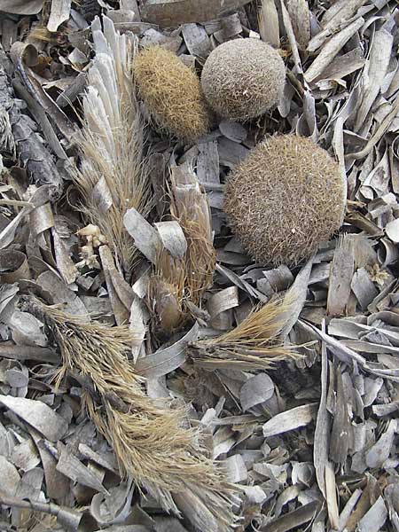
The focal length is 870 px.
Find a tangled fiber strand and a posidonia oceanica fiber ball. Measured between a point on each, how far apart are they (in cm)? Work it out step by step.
Tangled fiber strand: pixel (112, 143), depth ≈ 40.3 cm
Posidonia oceanica fiber ball: pixel (285, 199), depth ≈ 38.7 cm
Gap in the image plane ≈ 8.3 cm
Depth gap = 40.3 - 38.7 = 1.6 cm
Straight-line distance = √(gap in the image plane² + depth gap²) = √(8.3² + 1.6²) = 8.5 cm
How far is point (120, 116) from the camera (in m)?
0.406
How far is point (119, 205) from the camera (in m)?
0.400
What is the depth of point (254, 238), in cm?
39.1
